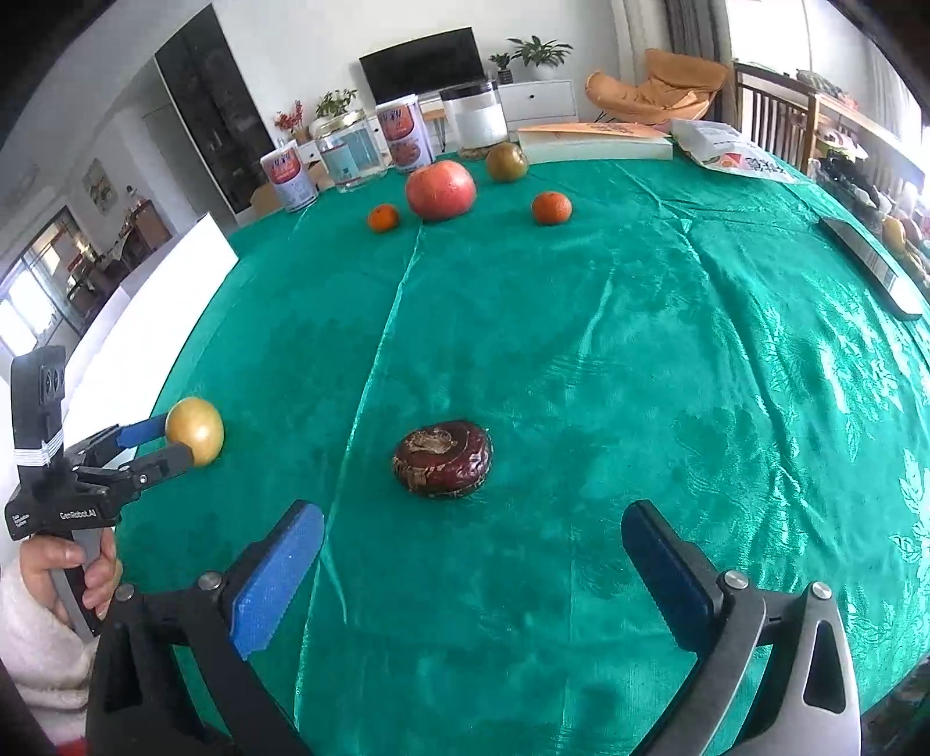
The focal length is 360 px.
In reality, the larger of the dark wrinkled fruit @ x=442, y=458 and the large red fruit @ x=440, y=189 is the large red fruit.
The answer for where the large red fruit @ x=440, y=189 is vertically in the image relative to the dark wrinkled fruit @ x=442, y=458 is up.
Relative to the dark wrinkled fruit @ x=442, y=458, the greenish fruit @ x=507, y=161 is, in the camera's directions, 5.4 cm right, 29.2 cm up and 18.2 cm forward.
the large red fruit @ x=440, y=189 is the destination; in depth from the camera, the dark wrinkled fruit @ x=442, y=458 goes farther
